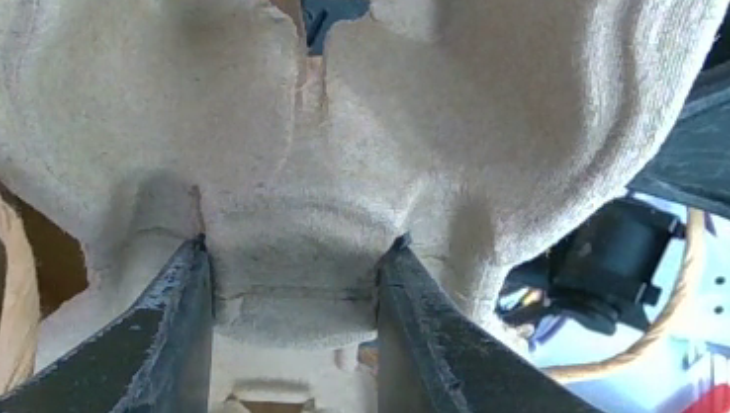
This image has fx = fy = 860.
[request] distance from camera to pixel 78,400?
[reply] Around 0.078 meters.
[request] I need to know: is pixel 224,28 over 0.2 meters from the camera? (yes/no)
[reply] No.
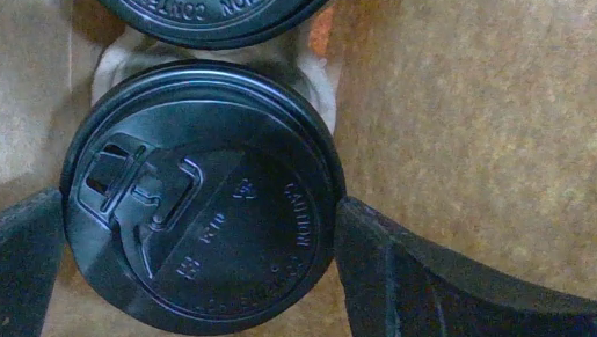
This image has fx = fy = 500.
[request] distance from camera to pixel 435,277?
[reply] Around 0.087 meters.
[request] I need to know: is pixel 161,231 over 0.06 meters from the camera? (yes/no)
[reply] Yes.
